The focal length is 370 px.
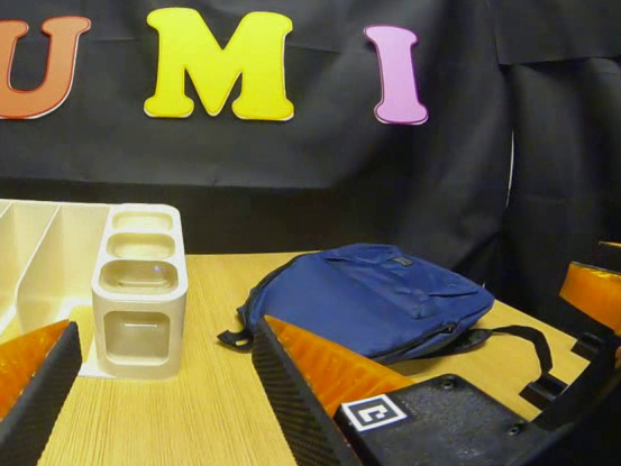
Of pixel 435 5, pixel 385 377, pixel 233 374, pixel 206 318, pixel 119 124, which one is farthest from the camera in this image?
pixel 435 5

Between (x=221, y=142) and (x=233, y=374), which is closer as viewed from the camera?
(x=233, y=374)

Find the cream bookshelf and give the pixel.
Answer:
[20,273]

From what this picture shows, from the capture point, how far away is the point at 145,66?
0.64 meters

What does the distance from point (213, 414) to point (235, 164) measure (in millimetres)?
592

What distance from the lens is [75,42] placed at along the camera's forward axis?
1.803 feet

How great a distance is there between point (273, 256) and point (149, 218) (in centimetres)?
43.1

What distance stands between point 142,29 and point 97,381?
0.78 metres

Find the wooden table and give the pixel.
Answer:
(156, 451)

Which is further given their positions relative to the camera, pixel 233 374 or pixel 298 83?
pixel 298 83

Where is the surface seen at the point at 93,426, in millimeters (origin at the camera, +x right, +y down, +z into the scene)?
(-184, 234, 266)

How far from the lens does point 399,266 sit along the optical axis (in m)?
0.63

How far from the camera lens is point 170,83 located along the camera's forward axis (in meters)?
0.67

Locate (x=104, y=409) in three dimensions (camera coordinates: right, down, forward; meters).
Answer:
(-0.187, 0.224, 0.294)

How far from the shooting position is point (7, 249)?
0.36 meters

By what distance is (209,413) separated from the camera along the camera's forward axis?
1.100 ft

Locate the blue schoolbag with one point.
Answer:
(371,300)

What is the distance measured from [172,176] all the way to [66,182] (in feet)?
0.77

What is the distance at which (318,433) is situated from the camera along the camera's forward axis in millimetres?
83

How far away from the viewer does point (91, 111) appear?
1.992 ft
